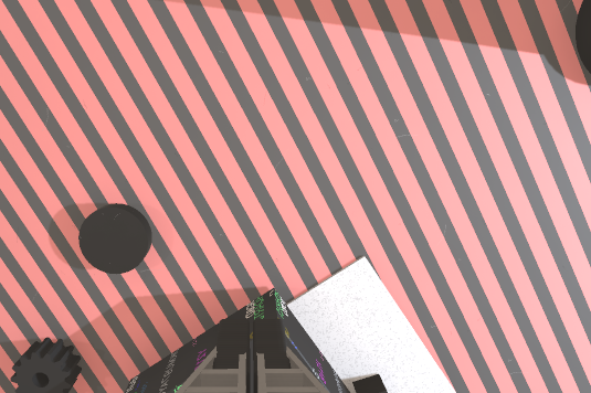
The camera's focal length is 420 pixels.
For a student exercise: find the displacement, in the gripper frame, from the fingertips to the gear near column 49, row 363. Give it in centimetres. Answer in JSON. Use signs: + is right and up and forward.
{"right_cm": -15.3, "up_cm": -12.6, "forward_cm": 18.3}

What is the depth gap between the gripper fingertips and the cap near column 115, row 239, along the approach direction only? Give it in centimetres. Answer in JSON.
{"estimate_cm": 19.0}

Left/right offset of the cap near column 115, row 239 with respect to the end effector? Give it in centimetres. Answer in JSON. Positive means right.
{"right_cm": -9.9}

I need to point straight at pixel column 157, row 65. How much left/right, how much up/down? Give it in centimetres. Answer in JSON. Count right and up as positive.
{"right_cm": -6.6, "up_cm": 9.5}

wrist view, how much up or down to line the jaws with pixel column 533, row 129? Give it in centimetres. Answer in JSON. Count up as positive.
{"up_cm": 5.0}

In this picture, pixel column 533, row 129 is left of the gripper or right? Answer in JSON.
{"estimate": "right"}

